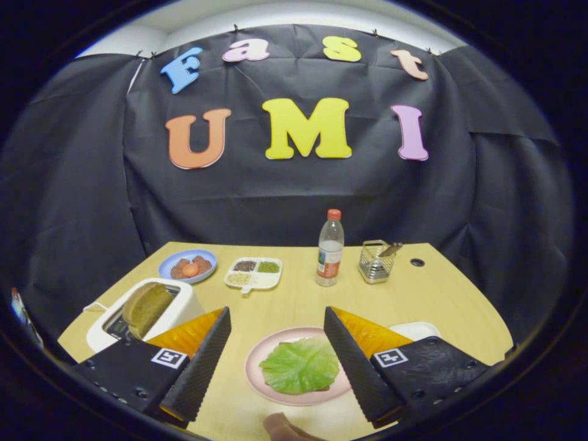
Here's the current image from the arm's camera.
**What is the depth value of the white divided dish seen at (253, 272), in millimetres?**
About 560 millimetres.

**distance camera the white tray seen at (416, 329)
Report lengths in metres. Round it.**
About 0.30 metres.

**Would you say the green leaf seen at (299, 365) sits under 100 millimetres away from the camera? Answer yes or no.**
No.

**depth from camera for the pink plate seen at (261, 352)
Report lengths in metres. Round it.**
About 0.28 metres.

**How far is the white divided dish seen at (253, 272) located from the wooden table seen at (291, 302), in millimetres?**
About 170 millimetres.

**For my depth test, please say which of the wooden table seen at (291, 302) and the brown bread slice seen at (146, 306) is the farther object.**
The wooden table.

